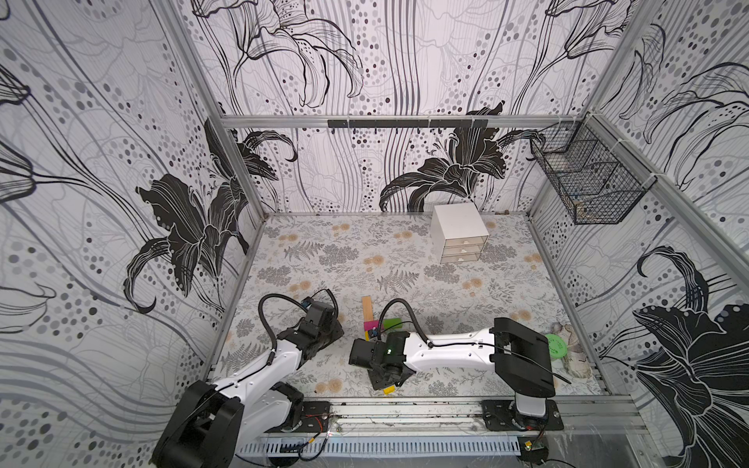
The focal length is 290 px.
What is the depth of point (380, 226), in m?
1.199
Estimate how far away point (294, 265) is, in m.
1.070
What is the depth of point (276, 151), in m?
1.046
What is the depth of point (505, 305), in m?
0.958
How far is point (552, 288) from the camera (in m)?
1.001
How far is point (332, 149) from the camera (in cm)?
104.3
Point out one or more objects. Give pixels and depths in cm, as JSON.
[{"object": "wooden building block", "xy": [367, 304], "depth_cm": 95.6}, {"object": "white drawer cabinet", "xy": [459, 232], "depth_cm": 98.1}]
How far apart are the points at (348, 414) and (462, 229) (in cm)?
66.1
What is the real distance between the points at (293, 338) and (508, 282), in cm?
75.8
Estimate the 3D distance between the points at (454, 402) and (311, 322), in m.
0.456
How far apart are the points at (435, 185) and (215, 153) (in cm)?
80.9
